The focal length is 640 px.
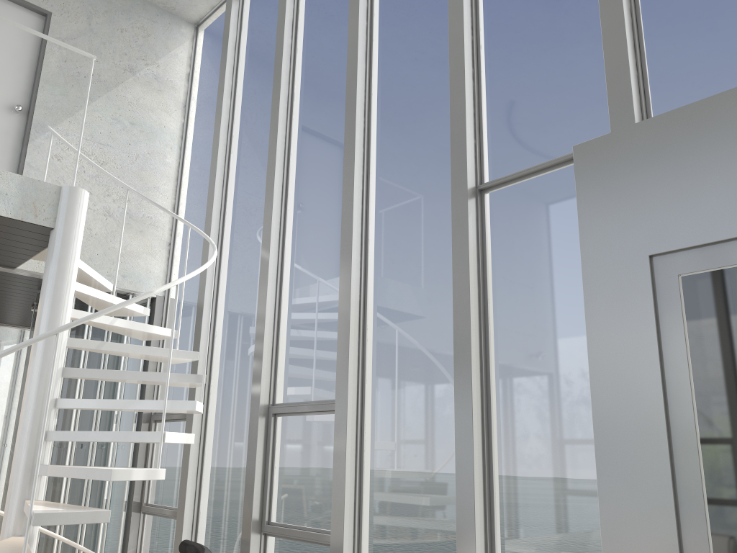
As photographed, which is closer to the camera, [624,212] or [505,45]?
[624,212]

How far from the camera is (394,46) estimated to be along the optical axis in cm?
430

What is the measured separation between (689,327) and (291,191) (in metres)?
3.14

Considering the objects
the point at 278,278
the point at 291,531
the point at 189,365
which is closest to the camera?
the point at 291,531

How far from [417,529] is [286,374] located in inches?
60.1

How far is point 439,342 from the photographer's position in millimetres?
3474

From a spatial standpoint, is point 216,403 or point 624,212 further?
point 216,403

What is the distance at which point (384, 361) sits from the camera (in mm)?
3752

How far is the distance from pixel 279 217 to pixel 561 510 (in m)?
2.93

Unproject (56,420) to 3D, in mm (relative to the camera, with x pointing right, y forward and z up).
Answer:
(-2550, 5217, -1180)

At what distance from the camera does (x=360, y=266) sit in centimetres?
403

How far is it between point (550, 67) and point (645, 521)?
2.20 metres

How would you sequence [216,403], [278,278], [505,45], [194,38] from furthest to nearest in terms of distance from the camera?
[194,38] > [216,403] > [278,278] > [505,45]

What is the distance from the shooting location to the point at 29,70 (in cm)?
561

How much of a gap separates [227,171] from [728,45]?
408 centimetres

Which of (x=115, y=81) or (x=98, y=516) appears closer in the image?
(x=98, y=516)

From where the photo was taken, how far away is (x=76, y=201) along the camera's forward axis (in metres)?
4.30

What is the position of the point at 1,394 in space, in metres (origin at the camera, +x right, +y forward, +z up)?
(-4.24, 7.37, -1.37)

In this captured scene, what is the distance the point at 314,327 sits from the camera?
4.30 m

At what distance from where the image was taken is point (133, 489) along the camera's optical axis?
552cm

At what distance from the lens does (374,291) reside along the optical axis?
12.9 ft

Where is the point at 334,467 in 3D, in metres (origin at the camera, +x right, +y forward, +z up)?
(-0.20, 3.71, -1.11)

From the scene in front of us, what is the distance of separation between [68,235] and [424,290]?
2.41m
